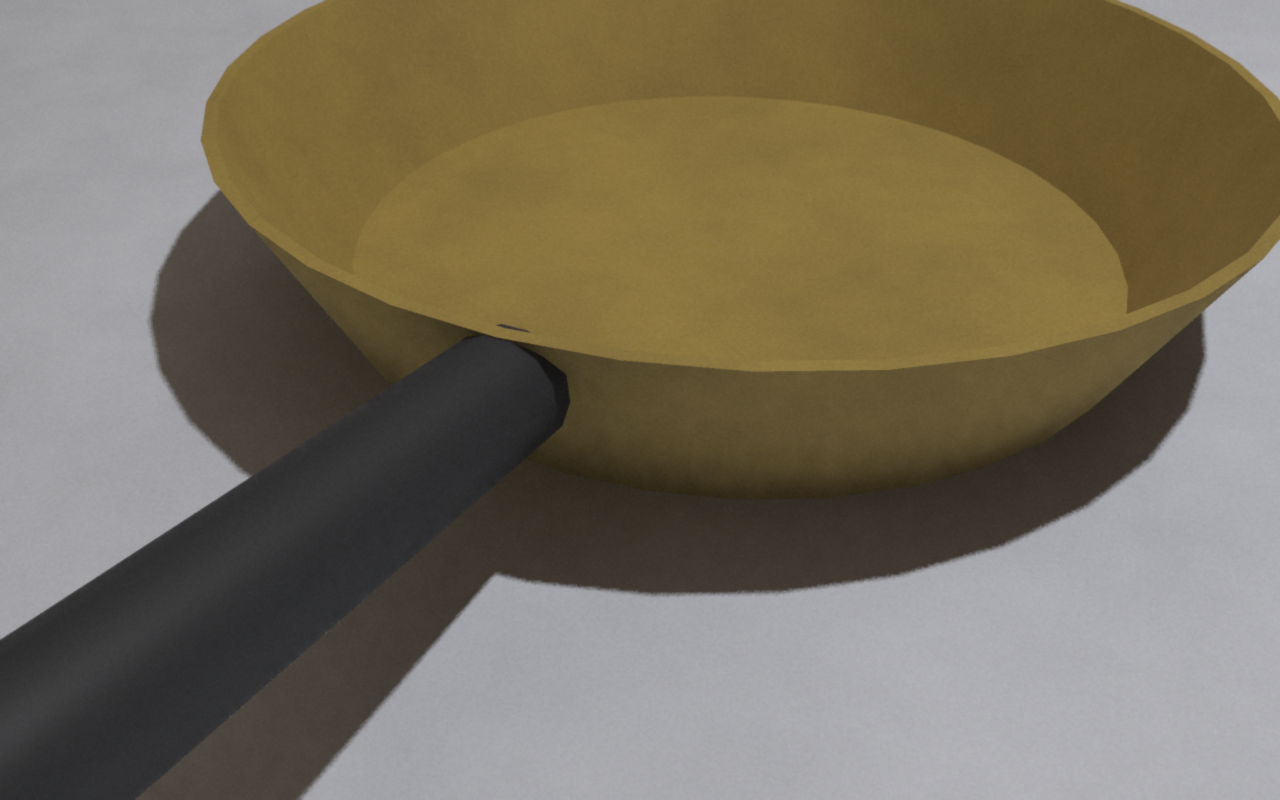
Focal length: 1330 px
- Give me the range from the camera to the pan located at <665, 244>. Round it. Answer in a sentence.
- The z-distance from the camera to the pan located at <665, 244> is 33 cm.
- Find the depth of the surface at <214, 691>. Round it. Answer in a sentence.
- Seen from the camera, the surface at <214, 691> lies at a depth of 14 cm.
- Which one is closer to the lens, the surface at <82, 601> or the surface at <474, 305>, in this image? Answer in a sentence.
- Between the surface at <82, 601> and the surface at <474, 305>, the lens is nearest to the surface at <82, 601>.
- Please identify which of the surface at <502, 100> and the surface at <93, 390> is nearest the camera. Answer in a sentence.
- From the camera's viewpoint, the closer of the surface at <502, 100> and the surface at <93, 390> is the surface at <93, 390>.
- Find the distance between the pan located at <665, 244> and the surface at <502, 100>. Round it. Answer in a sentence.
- The real-world distance between the pan located at <665, 244> and the surface at <502, 100> is approximately 9 cm.
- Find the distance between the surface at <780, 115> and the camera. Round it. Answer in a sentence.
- The surface at <780, 115> appears at a camera distance of 39 cm.
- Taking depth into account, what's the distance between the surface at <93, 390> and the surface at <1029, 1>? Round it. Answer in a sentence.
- The 3D distance between the surface at <93, 390> and the surface at <1029, 1> comes to 26 cm.
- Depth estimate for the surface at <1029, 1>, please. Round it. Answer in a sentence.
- The depth at the surface at <1029, 1> is 37 cm.
